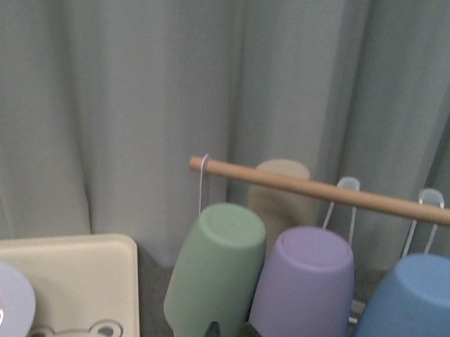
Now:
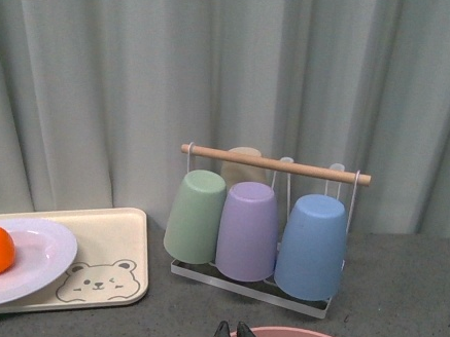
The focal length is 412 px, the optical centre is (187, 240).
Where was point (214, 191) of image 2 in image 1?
[249, 245]
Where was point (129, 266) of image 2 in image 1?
[112, 333]
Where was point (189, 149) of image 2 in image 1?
[203, 165]
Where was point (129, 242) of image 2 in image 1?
[112, 290]
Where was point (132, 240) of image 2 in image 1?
[117, 287]
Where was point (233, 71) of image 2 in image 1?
[264, 46]
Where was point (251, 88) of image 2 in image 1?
[291, 72]
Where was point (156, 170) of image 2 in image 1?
[150, 187]
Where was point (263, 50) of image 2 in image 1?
[313, 14]
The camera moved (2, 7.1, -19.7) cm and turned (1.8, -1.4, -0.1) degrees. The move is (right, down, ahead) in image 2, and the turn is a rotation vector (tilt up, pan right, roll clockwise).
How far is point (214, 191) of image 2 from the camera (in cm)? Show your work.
In image 1: (249, 245)
Lens distortion: small
Corrected for the turn = (249, 245) rotated by (-1.8, 1.4, 0.1) degrees = (259, 258)
Shift in y = 258 - 191 = 67 px
Pixels from centre = 258 - 240 = 18 px
Depth = (focal length · move down - pixels from centre · move ahead) / shift = (412 · 7.1 - 18 · (-19.7)) / 67 = (2925.2 - (-354.6)) / 67 = 3279.8 / 67 = 49.0 cm
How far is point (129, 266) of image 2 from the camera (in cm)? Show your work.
In image 1: (112, 333)
Lens distortion: small
Corrected for the turn = (112, 333) rotated by (-1.8, 1.4, 0.1) degrees = (122, 346)
Shift in y = 346 - 266 = 80 px
Pixels from centre = 346 - 240 = 106 px
Depth = (focal length · move down - pixels from centre · move ahead) / shift = (412 · 7.1 - 106 · (-19.7)) / 80 = (2925.2 - (-2088.2)) / 80 = 5013.4 / 80 = 62.7 cm
